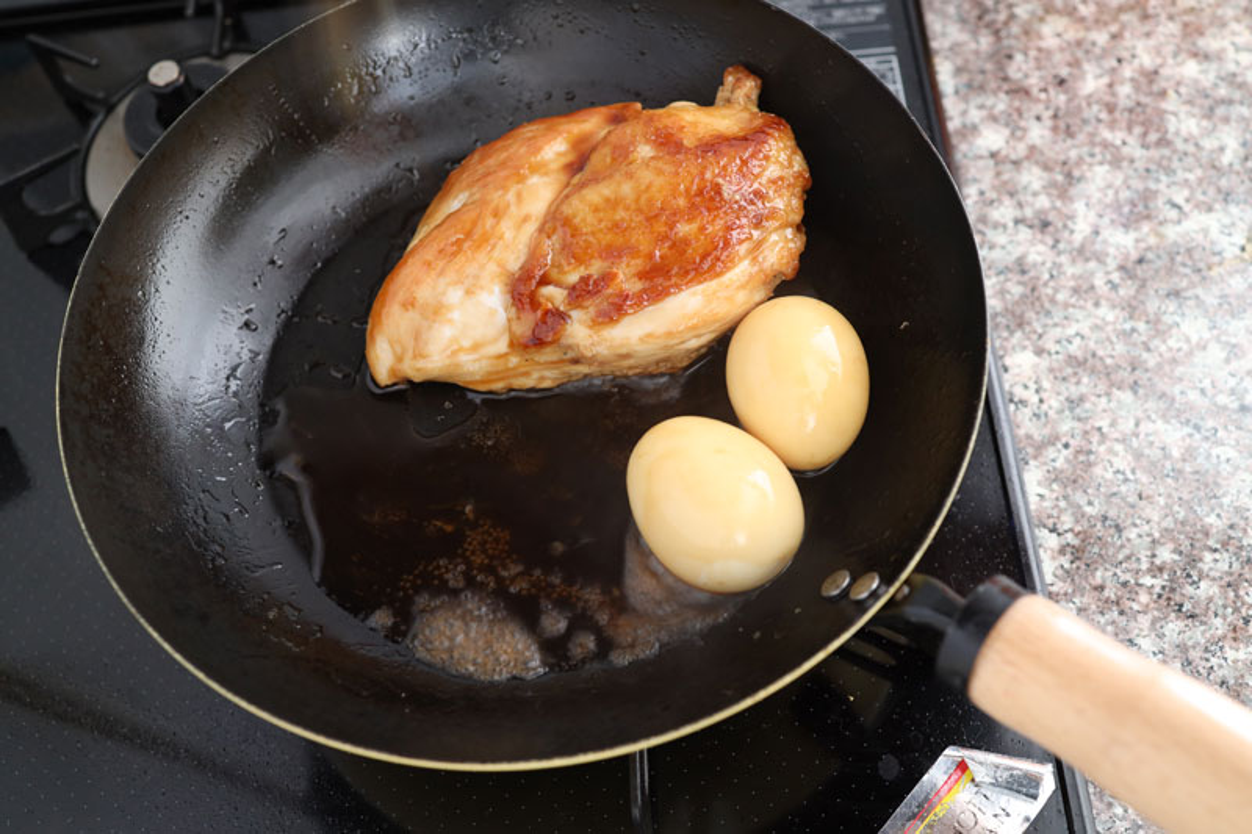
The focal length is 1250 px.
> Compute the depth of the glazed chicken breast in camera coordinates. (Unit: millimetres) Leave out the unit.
385
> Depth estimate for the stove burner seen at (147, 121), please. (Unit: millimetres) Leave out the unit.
441
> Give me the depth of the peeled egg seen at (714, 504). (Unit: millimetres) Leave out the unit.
345
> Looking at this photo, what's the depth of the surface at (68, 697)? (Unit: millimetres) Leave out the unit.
382
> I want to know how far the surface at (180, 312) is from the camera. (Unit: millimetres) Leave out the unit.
418
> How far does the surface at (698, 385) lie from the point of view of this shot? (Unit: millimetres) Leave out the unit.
407
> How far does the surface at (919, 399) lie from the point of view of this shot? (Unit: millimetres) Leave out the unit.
368
